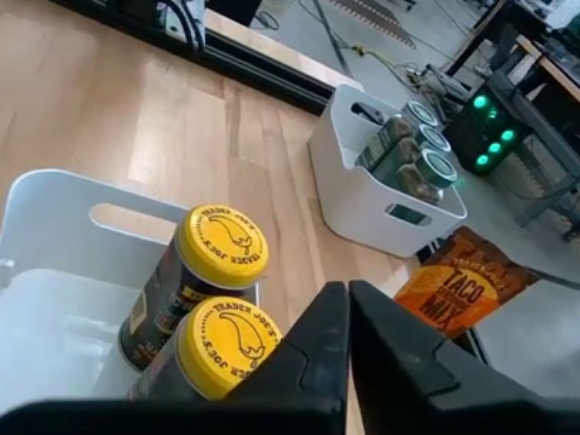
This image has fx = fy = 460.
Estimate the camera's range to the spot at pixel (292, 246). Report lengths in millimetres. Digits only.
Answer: 443
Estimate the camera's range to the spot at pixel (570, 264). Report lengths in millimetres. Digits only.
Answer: 3196
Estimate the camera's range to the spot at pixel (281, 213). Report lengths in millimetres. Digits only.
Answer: 470
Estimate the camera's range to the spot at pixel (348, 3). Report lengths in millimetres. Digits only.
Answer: 4969
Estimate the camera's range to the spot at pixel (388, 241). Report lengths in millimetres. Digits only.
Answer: 501
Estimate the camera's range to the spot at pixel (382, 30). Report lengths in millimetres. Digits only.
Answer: 4959
